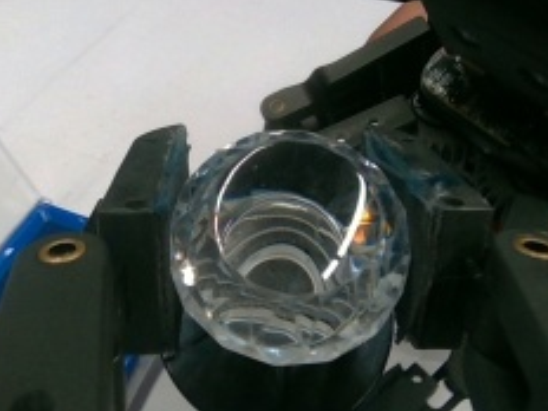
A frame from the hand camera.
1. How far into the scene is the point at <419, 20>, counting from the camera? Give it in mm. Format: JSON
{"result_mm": 157}
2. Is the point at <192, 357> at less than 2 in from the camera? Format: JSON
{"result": false}
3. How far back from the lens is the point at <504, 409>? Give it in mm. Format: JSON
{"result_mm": 70}
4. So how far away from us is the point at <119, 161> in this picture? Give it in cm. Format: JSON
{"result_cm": 29.5}
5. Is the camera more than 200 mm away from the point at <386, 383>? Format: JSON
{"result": false}
